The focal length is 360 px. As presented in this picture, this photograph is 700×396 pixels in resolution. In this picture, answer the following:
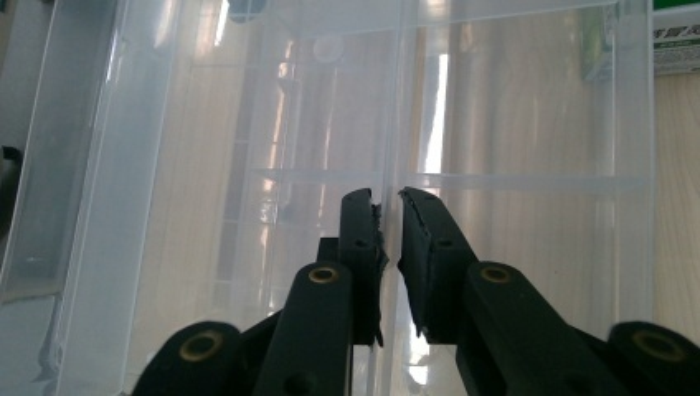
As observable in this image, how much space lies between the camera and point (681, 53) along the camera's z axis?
0.21 meters

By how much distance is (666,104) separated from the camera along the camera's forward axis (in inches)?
9.46

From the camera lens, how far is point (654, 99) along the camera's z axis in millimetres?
243

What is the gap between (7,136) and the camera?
51.60 inches

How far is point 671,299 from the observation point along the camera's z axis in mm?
226

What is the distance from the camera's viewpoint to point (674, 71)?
0.770ft

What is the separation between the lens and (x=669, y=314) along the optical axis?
0.23 metres

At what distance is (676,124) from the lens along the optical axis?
23.7 centimetres
